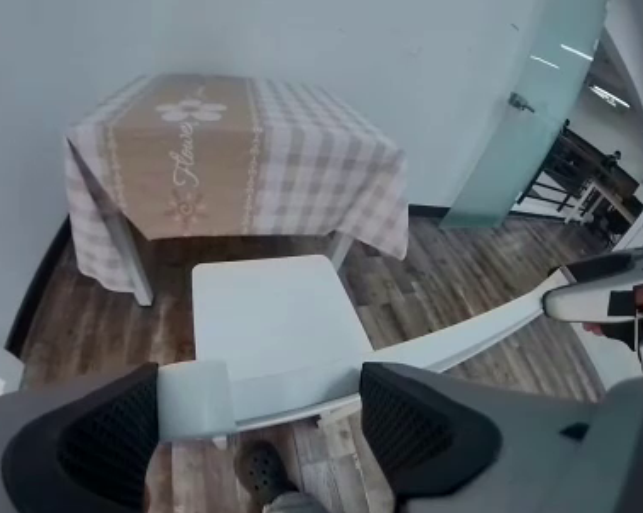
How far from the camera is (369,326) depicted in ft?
3.801

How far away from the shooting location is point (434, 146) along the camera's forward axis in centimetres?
150.3

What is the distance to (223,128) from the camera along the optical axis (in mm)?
464

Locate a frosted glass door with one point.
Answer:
(533,95)

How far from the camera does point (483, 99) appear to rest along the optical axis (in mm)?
1349

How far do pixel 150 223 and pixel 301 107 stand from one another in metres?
0.530

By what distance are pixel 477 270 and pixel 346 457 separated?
146.3 cm

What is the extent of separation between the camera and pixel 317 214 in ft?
2.315

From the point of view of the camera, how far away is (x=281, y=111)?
608mm

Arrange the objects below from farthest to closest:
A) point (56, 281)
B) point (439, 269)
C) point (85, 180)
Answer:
1. point (439, 269)
2. point (56, 281)
3. point (85, 180)

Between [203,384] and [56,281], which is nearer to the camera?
[203,384]

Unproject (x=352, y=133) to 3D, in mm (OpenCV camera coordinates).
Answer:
(86, -303, 609)

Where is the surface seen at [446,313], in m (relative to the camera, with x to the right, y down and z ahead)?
(0.672, 0.303, 1.359)

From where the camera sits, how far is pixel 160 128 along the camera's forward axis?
0.413 m

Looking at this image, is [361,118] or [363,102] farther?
[363,102]

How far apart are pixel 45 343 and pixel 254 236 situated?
3.532ft

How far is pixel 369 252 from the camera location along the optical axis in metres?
1.508

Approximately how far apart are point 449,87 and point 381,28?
53.9cm
